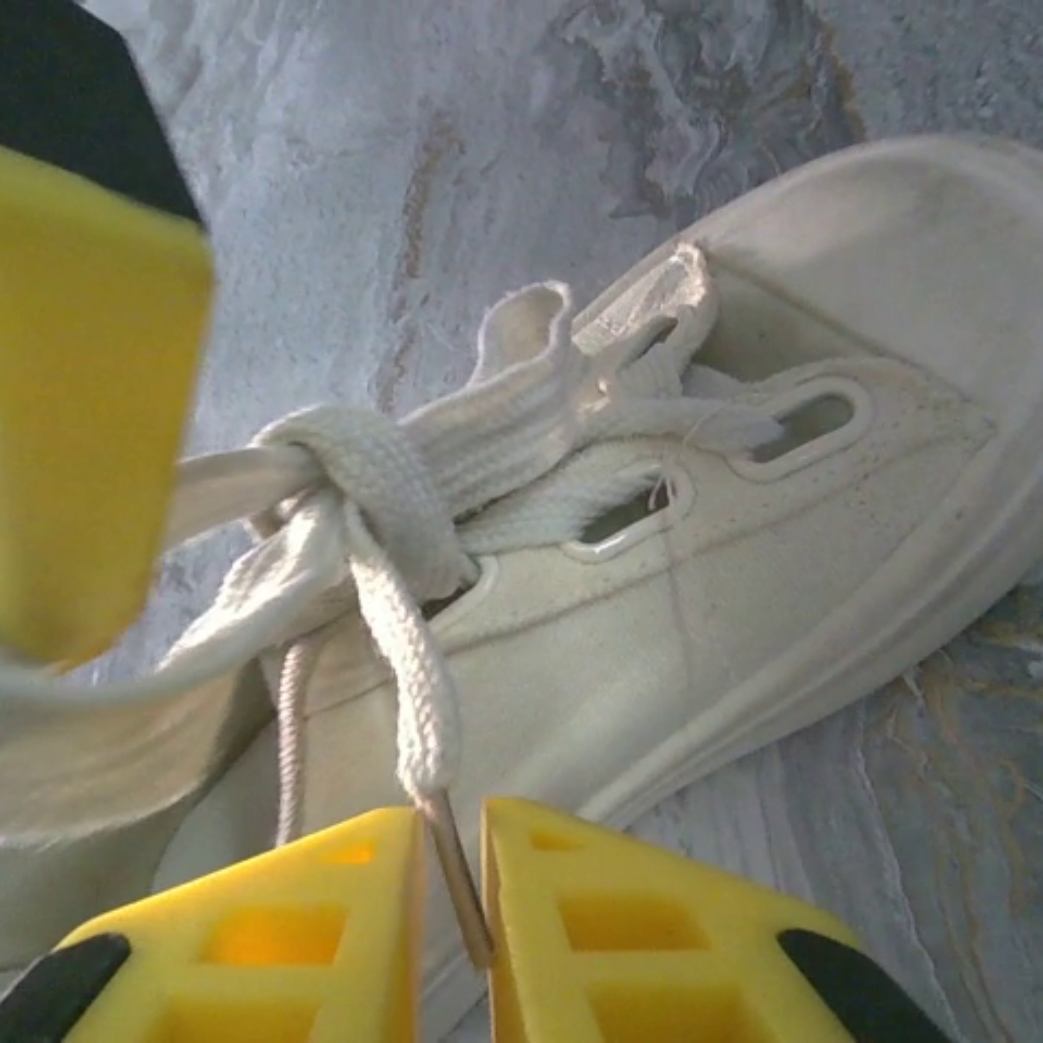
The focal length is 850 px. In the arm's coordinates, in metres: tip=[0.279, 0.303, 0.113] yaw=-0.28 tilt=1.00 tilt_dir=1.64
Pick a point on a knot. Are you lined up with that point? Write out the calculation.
Knot: pixel (366, 455)
Spot straight below the gripper: (678, 888)
Offset right in the picture: about -0.011 m
Offset up in the picture: about 0.051 m
Picture right, in the arm's axes = (cos(yaw), sin(yaw)) = (cos(-0.28), sin(-0.28)) = (0.961, -0.276)
Picture up, in the arm's axes = (-sin(yaw), cos(yaw)) = (0.276, 0.961)
Move = offset right * picture right + offset up * picture up = -0.011 * (0.961, -0.276) + 0.051 * (0.276, 0.961) = (0.004, 0.052) m
New position = tip + move = (0.279, 0.303) + (0.004, 0.052) = (0.283, 0.355) m
Length of the move = sqrt(0.004^2 + 0.052^2) = 0.052 m
Lined up (within 0.02 m)? 0.052 >= 0.02, so no
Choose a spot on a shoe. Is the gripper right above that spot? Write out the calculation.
Shoe: pixel (689, 585)
Spot straight below the gripper: (678, 888)
Offset right in the picture: about 0.021 m
Offset up in the picture: about 0.042 m
Picture right, in the arm's axes = (cos(yaw), sin(yaw)) = (cos(-0.28), sin(-0.28)) = (0.961, -0.276)
Picture up, in the arm's axes = (-sin(yaw), cos(yaw)) = (0.276, 0.961)
Move = offset right * picture right + offset up * picture up = 0.021 * (0.961, -0.276) + 0.042 * (0.276, 0.961) = (0.032, 0.035) m
New position = tip + move = (0.279, 0.303) + (0.032, 0.035) = (0.311, 0.338) m
Length of the move = sqrt(0.032^2 + 0.035^2) = 0.047 m
Lined up (within 0.02 m)? 0.047 >= 0.02, so no
